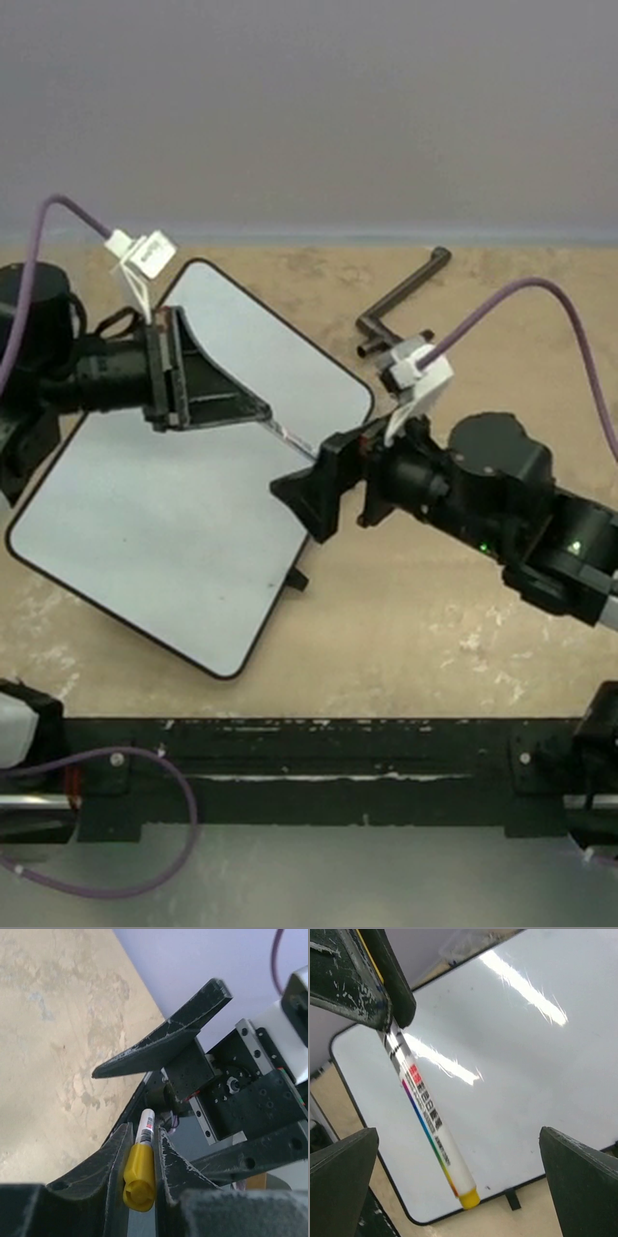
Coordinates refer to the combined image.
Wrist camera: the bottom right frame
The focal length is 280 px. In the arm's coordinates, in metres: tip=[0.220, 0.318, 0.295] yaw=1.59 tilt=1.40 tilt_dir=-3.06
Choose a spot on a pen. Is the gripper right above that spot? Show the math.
Pen: pixel (430, 1121)
Where the gripper would land: (456, 1136)
Gap right in the picture ~ -0.001 m
Gap up in the picture ~ -0.006 m (as if seen from straight overhead; perspective puts the point's pixel above the landing spot)
Picture right, in the arm's axes = (cos(yaw), sin(yaw)) = (cos(1.59), sin(1.59)) = (-0.019, 1.000)
Picture up, in the arm's axes = (-sin(yaw), cos(yaw)) = (-1.000, -0.019)
Move = gap right * picture right + gap up * picture up = -0.001 * (-0.019, 1.000) + (-0.006) * (-1.000, -0.019) = (0.006, -0.001) m
New position = tip + move = (0.220, 0.318) + (0.006, -0.001) = (0.226, 0.317) m
Distance to move = sqrt(0.006**2 + (-0.001)**2) = 0.006 m
Lined up (within 0.02 m)? 0.006 < 0.02, so yes
